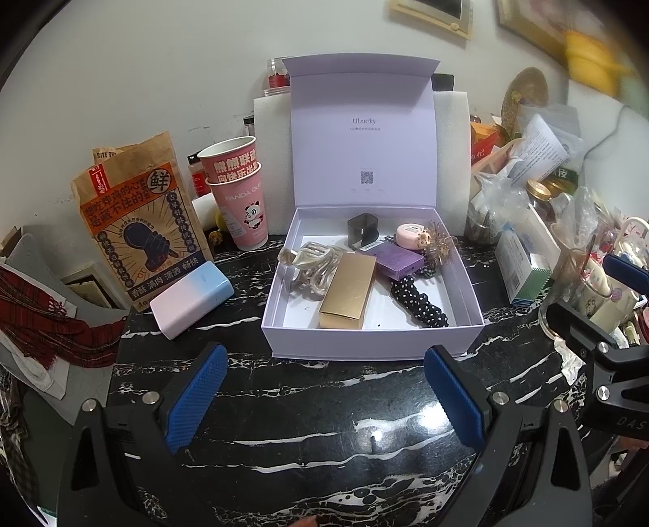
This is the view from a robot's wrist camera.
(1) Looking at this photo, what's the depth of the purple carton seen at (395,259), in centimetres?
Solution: 31.1 centimetres.
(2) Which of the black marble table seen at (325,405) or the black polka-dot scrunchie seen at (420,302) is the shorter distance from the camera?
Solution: The black marble table.
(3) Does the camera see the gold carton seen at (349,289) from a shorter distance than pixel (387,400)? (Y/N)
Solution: N.
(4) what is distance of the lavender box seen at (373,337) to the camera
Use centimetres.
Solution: 22.3 centimetres.
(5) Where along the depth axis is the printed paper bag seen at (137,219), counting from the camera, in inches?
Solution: 10.0 inches.
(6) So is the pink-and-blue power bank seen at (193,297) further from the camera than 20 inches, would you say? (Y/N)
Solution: N.
